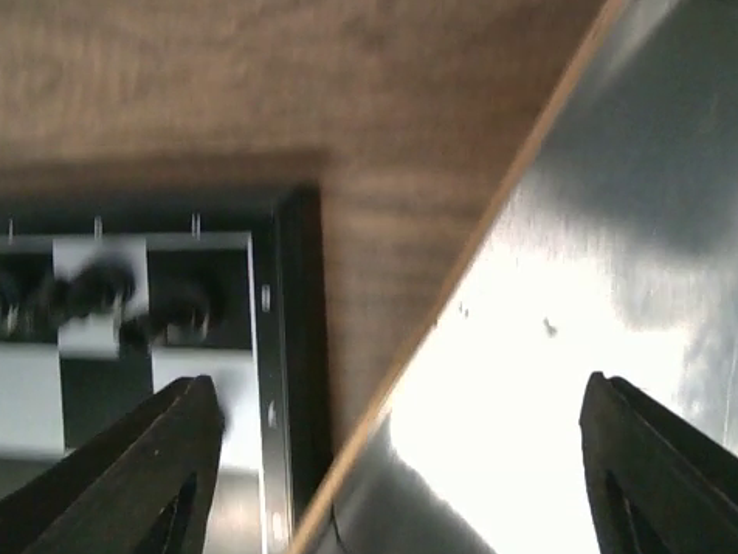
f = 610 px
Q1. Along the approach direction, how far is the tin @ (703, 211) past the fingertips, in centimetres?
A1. 6.5 centimetres more.

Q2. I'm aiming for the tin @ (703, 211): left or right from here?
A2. Right, no doubt.

